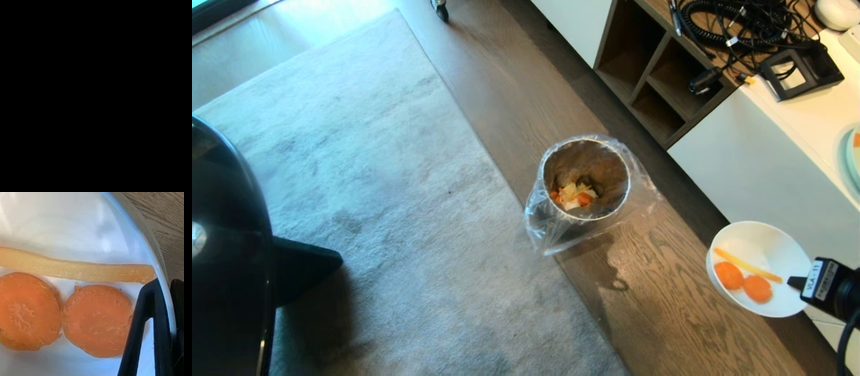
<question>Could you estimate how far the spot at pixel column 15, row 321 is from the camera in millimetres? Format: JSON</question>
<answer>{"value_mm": 157}</answer>
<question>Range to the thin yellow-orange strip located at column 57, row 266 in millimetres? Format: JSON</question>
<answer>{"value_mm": 143}</answer>
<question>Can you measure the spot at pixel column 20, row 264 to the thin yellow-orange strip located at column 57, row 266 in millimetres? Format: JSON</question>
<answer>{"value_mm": 16}</answer>
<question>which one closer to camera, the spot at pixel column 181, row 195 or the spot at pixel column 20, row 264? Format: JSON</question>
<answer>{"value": "spot at pixel column 20, row 264"}</answer>
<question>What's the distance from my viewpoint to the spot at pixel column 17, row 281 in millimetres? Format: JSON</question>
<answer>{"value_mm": 153}</answer>
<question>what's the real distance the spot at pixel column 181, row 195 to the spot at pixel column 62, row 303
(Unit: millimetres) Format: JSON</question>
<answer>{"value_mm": 458}</answer>
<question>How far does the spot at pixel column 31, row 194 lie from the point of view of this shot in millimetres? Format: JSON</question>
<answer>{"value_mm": 141}</answer>
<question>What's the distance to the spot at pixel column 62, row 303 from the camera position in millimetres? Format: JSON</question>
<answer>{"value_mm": 152}</answer>
